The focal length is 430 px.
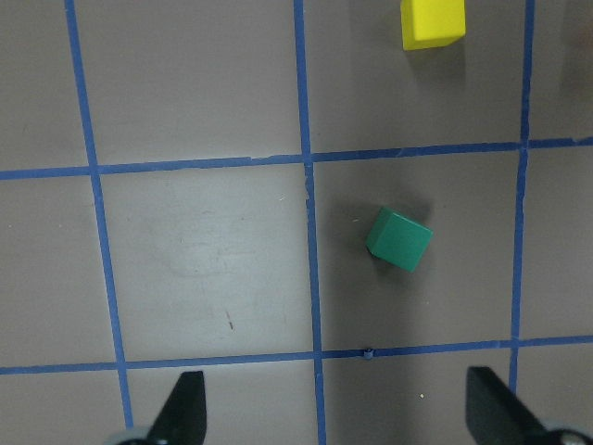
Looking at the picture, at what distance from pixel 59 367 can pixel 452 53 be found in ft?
1.920

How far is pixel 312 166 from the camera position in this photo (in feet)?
1.577

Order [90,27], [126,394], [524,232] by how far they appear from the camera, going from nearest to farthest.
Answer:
[90,27]
[524,232]
[126,394]

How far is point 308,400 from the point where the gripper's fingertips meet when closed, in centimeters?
40.9

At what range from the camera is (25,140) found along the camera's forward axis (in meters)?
0.473

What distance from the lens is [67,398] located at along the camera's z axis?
0.533 m

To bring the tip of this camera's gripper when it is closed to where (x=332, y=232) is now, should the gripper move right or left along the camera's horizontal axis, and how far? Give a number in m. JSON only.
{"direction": "right", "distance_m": 0.026}

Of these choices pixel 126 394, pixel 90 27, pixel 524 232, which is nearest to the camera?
pixel 90 27

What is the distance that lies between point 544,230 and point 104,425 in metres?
0.586

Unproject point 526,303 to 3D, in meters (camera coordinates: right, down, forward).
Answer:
(0.273, 0.095, 0.514)

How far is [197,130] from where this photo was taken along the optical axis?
0.473m

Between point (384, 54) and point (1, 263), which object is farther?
point (1, 263)

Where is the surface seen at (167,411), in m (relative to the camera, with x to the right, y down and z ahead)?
(-0.037, 0.052, 0.119)

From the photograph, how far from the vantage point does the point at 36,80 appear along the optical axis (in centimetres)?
46.1

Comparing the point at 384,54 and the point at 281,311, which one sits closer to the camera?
the point at 384,54

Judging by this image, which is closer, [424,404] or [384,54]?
[384,54]

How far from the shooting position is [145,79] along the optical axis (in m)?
0.462

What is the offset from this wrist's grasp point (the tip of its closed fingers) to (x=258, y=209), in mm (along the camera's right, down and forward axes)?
(-59, -75, 330)

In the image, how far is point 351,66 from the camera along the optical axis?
0.461 m

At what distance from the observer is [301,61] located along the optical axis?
18.09 inches

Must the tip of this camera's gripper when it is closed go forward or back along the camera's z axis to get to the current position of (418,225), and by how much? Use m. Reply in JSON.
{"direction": "forward", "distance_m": 0.282}

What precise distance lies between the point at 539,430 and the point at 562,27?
0.486 m

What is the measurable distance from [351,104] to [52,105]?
1.068 feet

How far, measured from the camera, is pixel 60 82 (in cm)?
46.1

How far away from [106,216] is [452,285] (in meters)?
0.410

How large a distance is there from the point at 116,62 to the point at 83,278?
0.248 metres

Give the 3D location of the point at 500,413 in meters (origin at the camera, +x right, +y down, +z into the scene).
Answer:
(0.056, 0.053, 0.119)
